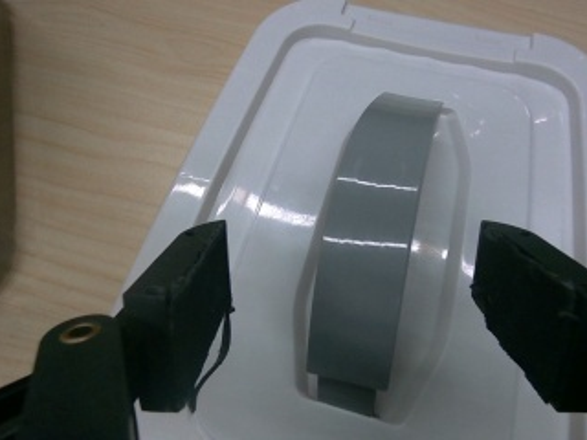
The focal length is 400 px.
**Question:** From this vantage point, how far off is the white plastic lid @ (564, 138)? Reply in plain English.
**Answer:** In camera coordinates, the white plastic lid @ (564, 138) has a depth of 172 millimeters.

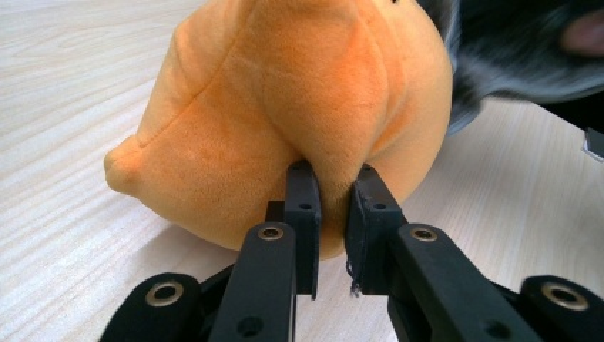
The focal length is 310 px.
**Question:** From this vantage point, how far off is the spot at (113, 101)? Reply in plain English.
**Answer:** In camera coordinates, the spot at (113, 101) has a depth of 194 millimeters.

